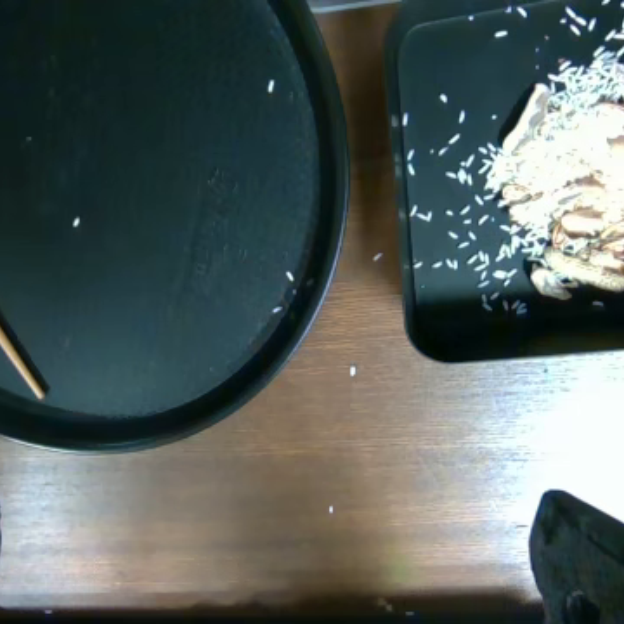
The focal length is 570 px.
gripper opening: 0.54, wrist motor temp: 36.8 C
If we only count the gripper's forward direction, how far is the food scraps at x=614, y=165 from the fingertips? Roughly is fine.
around 229 mm
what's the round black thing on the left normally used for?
Carrying or serving food and drinks
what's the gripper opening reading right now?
The gripper opening reads 0.54.
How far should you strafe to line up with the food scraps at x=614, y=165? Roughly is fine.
184 mm right
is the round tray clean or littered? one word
Littered
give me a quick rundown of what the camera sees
A round black tray and a black rectangular tray sit on a wood-grain surface. The rectangular one holds a pile of white rice-like grains and tan pieces, with more grains scattered around. A thin wooden stick pokes in at the left, and a dark object is at the bottom right.
